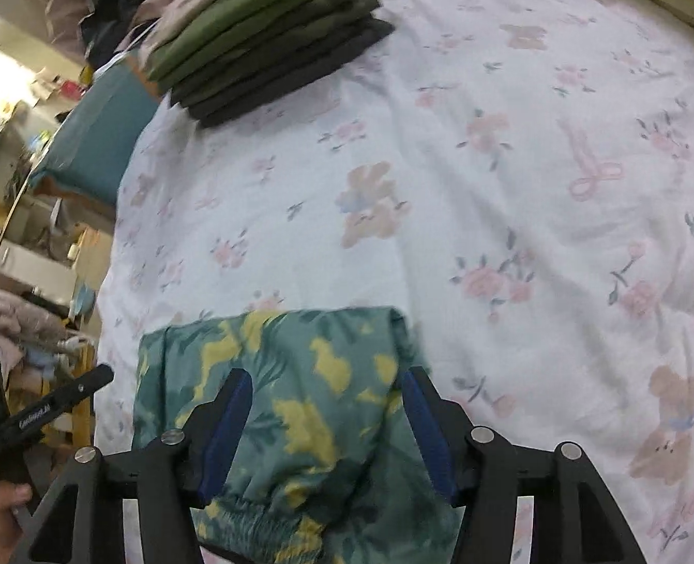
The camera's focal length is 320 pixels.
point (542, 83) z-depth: 19.2 centimeters.
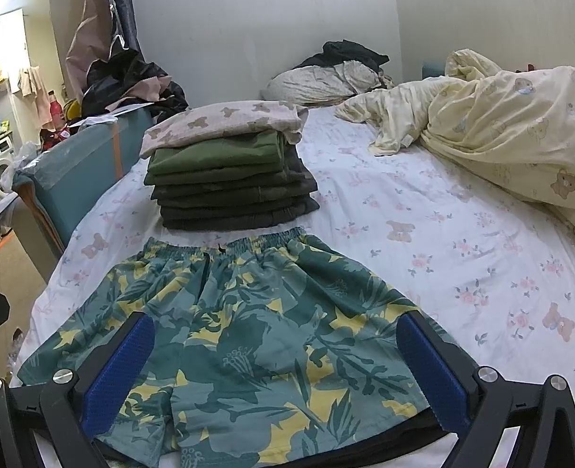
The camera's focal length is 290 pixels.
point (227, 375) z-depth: 29.5 centimeters.
